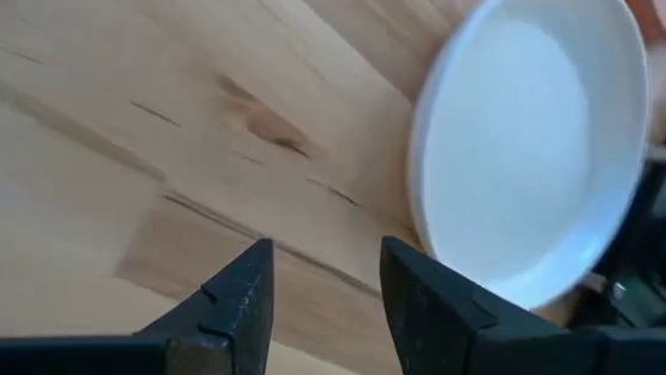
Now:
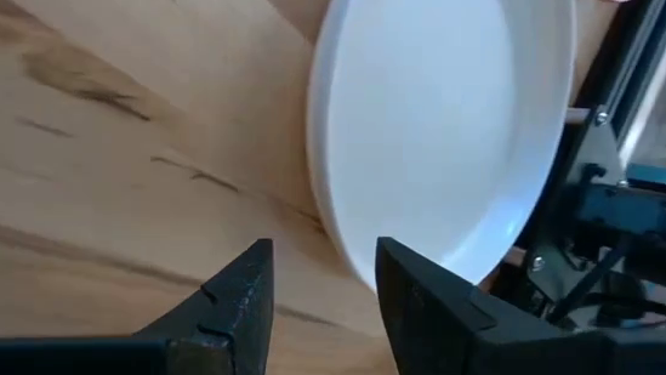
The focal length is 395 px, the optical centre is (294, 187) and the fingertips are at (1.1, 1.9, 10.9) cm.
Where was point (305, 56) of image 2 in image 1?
[408, 113]
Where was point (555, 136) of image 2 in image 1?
[631, 173]
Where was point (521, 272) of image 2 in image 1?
[602, 298]
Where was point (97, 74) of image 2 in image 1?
[285, 130]
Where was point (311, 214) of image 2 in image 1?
[407, 225]
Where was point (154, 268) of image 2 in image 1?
[300, 253]
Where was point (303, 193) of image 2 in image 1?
[402, 210]
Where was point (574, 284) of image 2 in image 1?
[661, 314]
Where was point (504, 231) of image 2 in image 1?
[579, 255]
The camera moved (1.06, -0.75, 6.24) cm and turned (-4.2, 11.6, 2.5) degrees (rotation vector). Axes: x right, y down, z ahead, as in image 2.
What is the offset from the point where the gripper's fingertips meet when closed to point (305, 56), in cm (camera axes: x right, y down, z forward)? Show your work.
Match in image 1: (408, 113)
Lens distortion: small
With the camera's turn undone = (408, 113) rotated by (4.2, -11.6, -2.5) degrees = (322, 83)
Disparity in y = 83 − 56 = 27 px
Pixels from centre = 83 − 187 = -104 px
Depth = (focal length × move down − pixels from centre × move ahead) / disparity = (395 × (-0.75) − (-104) × 6.24) / 27 = (-296.25 − (-648.96)) / 27 = 352.71 / 27 = 13.1 cm
Right of the camera = (x − centre x) × depth / focal length = (305 − 294) × 13.1 / 395 = 0.4 cm
Down from the camera = (y − centre y) × depth / focal length = (56 − 187) × 13.1 / 395 = -4.3 cm
From the fingertips = (right, down, depth) − fingertips = (0.4, -4.3, 13.1) − (1.1, 1.9, 10.9) = (-0.7, -6.2, 2.2) cm
Between the fingers? no
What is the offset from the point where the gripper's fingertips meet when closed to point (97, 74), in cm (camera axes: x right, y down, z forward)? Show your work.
Match in image 1: (285, 130)
Lens distortion: small
With the camera's turn undone = (285, 130) rotated by (4.2, -11.6, -2.5) degrees = (200, 100)
Disparity in x = 200 − 97 = 103 px
Pixels from centre = 200 − 294 = -94 px
Depth = (focal length × move right − pixels from centre × move ahead) / disparity = (395 × 1.06 − (-94) × 6.24) / 103 = (418.7 − (-586.56)) / 103 = 1005.26 / 103 = 9.8 cm
Right of the camera = (x − centre x) × depth / focal length = (97 − 294) × 9.8 / 395 = -4.9 cm
Down from the camera = (y − centre y) × depth / focal length = (74 − 187) × 9.8 / 395 = -2.8 cm
From the fingertips = (right, down, depth) − fingertips = (-4.9, -2.8, 9.8) − (1.1, 1.9, 10.9) = (-6.0, -4.7, -1.1) cm
Between the fingers? no
